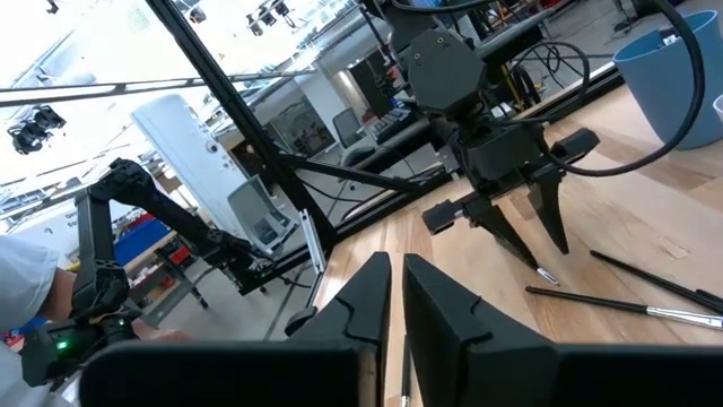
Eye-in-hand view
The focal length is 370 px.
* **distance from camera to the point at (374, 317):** 0.2 ft
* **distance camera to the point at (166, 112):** 11.6 ft
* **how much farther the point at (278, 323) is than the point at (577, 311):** 8.3 ft
